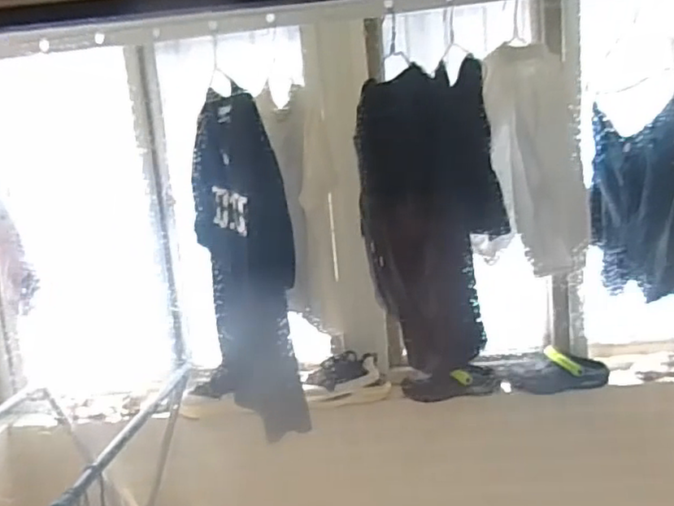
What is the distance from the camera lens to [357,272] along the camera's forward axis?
182.7cm

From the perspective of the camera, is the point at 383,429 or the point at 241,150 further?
the point at 383,429

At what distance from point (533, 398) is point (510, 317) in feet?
0.813

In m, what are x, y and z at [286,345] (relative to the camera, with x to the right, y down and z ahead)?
(-0.106, 0.193, 1.285)

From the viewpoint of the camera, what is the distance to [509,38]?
1289mm

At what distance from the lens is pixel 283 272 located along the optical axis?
1.237 m

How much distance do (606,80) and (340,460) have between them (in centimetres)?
136.8

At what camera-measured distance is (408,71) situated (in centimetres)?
123.2

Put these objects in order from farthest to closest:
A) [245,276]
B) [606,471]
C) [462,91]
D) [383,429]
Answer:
[383,429] → [606,471] → [245,276] → [462,91]

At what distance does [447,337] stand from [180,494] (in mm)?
1144

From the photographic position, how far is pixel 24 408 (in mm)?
1657

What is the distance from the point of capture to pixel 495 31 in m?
1.294

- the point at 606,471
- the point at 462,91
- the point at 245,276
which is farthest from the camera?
the point at 606,471

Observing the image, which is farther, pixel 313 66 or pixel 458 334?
pixel 313 66

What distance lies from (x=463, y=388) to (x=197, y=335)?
823 millimetres

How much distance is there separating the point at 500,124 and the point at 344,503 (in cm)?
134.6

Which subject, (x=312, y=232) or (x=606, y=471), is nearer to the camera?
(x=312, y=232)

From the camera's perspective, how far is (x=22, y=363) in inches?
72.41

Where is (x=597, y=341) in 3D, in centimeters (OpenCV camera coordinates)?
(80.2, 27.1, 188.1)

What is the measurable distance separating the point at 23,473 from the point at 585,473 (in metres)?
1.577

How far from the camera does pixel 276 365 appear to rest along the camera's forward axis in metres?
1.299

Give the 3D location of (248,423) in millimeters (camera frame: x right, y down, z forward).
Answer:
(-282, 543, 1955)

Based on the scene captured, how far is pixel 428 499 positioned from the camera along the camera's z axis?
196.4cm
